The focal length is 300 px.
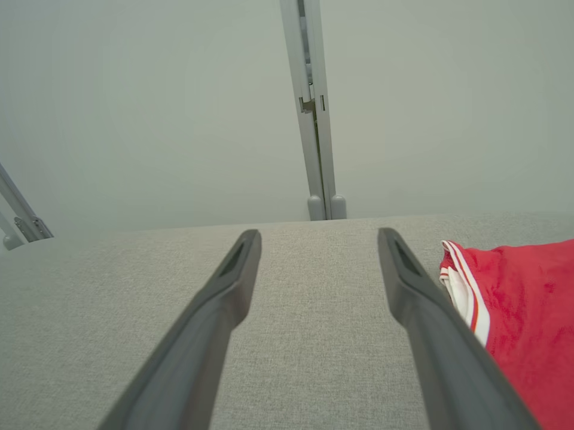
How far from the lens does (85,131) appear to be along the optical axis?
0.84 m

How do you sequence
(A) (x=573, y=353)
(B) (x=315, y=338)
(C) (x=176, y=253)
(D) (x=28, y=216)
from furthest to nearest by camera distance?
(D) (x=28, y=216) > (C) (x=176, y=253) > (B) (x=315, y=338) > (A) (x=573, y=353)

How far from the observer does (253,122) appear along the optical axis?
2.436 feet

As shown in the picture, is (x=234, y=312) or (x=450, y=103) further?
(x=450, y=103)

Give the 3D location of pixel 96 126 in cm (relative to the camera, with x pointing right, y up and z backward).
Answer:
(-51.8, 24.0, -82.7)

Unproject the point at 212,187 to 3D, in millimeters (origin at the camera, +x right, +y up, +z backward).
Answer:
(-213, 78, -866)

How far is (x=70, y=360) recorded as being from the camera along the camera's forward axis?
319 millimetres

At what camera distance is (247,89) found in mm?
702

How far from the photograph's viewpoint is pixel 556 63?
537mm

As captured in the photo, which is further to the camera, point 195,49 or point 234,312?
point 195,49

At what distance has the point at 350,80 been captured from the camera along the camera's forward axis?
644 mm

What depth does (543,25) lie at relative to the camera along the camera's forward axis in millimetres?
512

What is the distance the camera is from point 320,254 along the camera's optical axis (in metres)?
0.40

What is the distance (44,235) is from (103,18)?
2.583 feet

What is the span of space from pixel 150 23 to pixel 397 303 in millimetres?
802

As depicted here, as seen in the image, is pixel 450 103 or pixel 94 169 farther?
pixel 94 169

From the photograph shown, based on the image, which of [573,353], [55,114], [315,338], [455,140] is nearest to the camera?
[573,353]

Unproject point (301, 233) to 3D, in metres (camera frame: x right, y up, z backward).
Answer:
(0.022, -0.029, -0.460)

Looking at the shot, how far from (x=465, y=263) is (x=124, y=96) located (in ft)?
2.75

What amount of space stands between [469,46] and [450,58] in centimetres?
3.9

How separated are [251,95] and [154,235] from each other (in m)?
0.39

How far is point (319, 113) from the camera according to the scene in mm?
695
